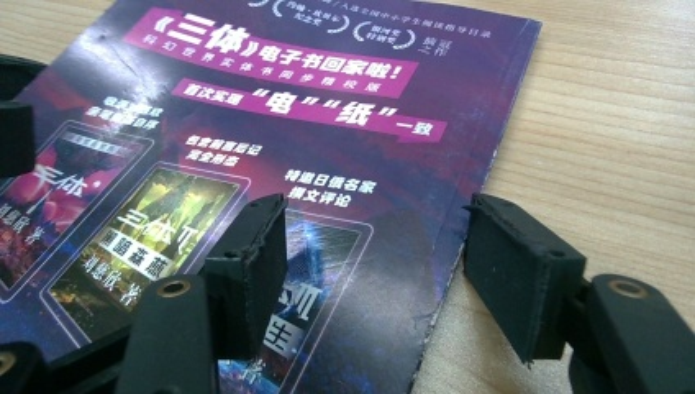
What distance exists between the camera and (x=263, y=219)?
0.081 meters

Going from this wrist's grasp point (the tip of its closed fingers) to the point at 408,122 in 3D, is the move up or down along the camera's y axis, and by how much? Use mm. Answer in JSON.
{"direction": "up", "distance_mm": 34}

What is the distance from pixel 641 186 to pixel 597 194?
14mm

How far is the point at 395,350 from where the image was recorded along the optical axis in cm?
9.0

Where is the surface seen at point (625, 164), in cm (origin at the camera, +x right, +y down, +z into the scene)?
(9.4, -1.1, 11.9)

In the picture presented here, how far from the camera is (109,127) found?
14.8 cm

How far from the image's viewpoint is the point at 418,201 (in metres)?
0.112

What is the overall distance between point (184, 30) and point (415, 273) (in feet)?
0.535

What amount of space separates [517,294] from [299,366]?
0.182 feet

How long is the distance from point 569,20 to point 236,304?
18.5cm

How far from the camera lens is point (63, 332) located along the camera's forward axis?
0.103 m

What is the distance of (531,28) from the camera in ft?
0.496

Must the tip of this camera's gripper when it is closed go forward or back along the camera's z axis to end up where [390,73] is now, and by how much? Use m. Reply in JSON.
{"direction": "forward", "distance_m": 0.033}

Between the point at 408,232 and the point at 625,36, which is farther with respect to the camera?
the point at 625,36

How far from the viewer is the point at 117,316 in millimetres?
97

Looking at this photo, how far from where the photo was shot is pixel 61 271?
4.51 inches

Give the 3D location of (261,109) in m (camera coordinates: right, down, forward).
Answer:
(-0.034, -0.035, 0.143)

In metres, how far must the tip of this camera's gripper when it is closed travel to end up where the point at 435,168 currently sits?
0.027

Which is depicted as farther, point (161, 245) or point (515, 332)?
point (161, 245)

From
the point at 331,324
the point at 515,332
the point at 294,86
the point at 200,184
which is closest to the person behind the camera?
the point at 515,332

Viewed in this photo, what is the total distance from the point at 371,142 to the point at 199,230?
6.5 cm

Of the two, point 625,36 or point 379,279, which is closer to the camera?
point 379,279

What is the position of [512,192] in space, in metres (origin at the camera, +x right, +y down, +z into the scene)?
(0.055, -0.001, 0.119)

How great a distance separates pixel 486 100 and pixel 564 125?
3.0cm

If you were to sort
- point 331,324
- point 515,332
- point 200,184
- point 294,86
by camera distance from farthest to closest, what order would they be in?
point 294,86 > point 200,184 > point 331,324 > point 515,332

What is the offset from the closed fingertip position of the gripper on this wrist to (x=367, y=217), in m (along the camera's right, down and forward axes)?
(-0.002, 0.000, -0.002)

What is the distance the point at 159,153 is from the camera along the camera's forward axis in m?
0.137
